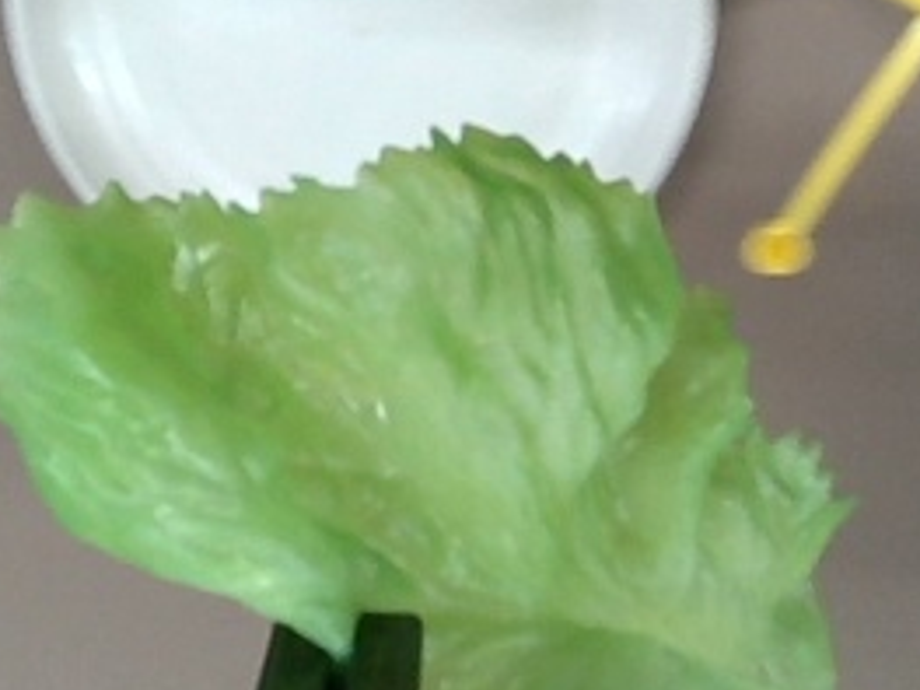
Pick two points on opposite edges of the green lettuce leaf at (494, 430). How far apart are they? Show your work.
Actual size ≈ 6.1 cm
Endpoints: (388, 611), (636, 189)
Size in the image = √((636 − 388)² + (611 − 189)²) = 489 px
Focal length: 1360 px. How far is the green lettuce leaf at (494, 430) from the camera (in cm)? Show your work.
Distance from the camera = focal length × actual size / size in the image = 1360 × 6.1 / 489 = 17.0 cm
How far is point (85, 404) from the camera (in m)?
0.159
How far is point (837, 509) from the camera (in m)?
0.169
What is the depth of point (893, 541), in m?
0.437
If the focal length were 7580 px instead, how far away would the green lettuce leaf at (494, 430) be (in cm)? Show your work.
Distance from the camera = focal length × actual size / size in the image = 7580 × 6.1 / 489 = 94.6 cm
